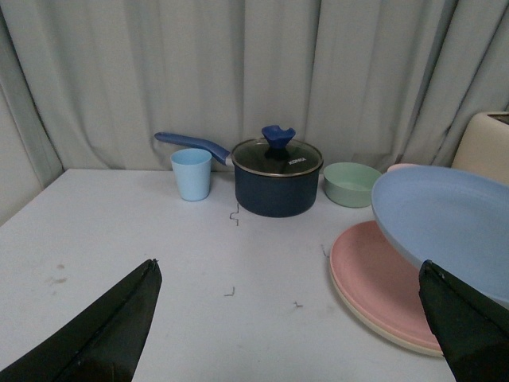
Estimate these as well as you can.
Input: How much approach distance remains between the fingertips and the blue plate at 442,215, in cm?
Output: 25.6 centimetres.
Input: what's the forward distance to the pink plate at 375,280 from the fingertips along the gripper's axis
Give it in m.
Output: 0.242 metres.
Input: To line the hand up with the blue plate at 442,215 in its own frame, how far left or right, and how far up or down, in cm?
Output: 23.1 centimetres to the right and 15.2 centimetres down.
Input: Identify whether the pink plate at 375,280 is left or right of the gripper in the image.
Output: Right.
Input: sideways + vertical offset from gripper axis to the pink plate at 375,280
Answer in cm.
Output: 16.0 centimetres to the right and 25.1 centimetres down.
